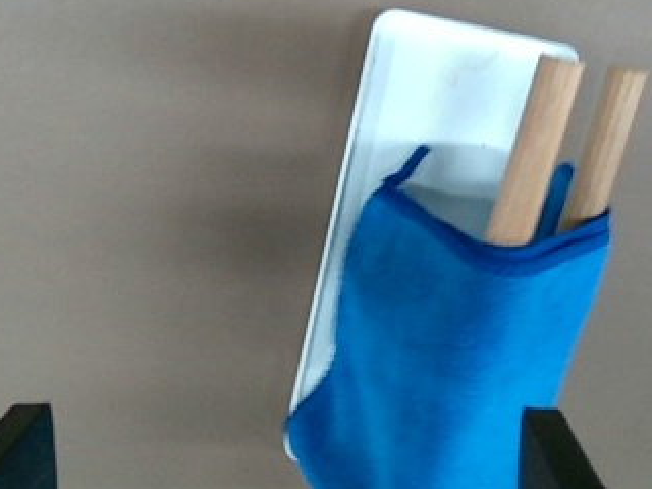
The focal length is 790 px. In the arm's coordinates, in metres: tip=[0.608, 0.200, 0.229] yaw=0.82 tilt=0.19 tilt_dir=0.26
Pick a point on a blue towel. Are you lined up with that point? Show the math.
Blue towel: pixel (459, 327)
Going straight down, the gripper lands at: (240, 199)
Offset right in the image: about 0.071 m
Offset up in the image: about -0.020 m
Image right, in the arm's axes = (cos(yaw), sin(yaw)) = (cos(0.82), sin(0.82)) = (0.682, 0.731)
Image up, in the arm's axes = (-sin(yaw), cos(yaw)) = (-0.731, 0.682)
Move = offset right * image right + offset up * image up = 0.071 * (0.682, 0.731) + (-0.020) * (-0.731, 0.682) = (0.063, 0.038) m
Target = tip + move = (0.608, 0.200) + (0.063, 0.038) = (0.671, 0.238) m
Length of the move = sqrt(0.063^2 + 0.038^2) = 0.074 m
Lined up (within 0.02 m)? 0.074 >= 0.02, so no
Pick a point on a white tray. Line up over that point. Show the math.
White tray: pixel (445, 82)
Going straight down, the gripper lands at: (240, 199)
Offset right in the image: about 0.101 m
Offset up in the image: about 0.055 m
Image right, in the arm's axes = (cos(yaw), sin(yaw)) = (cos(0.82), sin(0.82)) = (0.682, 0.731)
Image up, in the arm's axes = (-sin(yaw), cos(yaw)) = (-0.731, 0.682)
Move = offset right * image right + offset up * image up = 0.101 * (0.682, 0.731) + 0.055 * (-0.731, 0.682) = (0.029, 0.111) m
Target = tip + move = (0.608, 0.200) + (0.029, 0.111) = (0.637, 0.311) m
Length of the move = sqrt(0.029^2 + 0.111^2) = 0.115 m
Lined up already (within 0.02 m)? 0.115 >= 0.02, so no
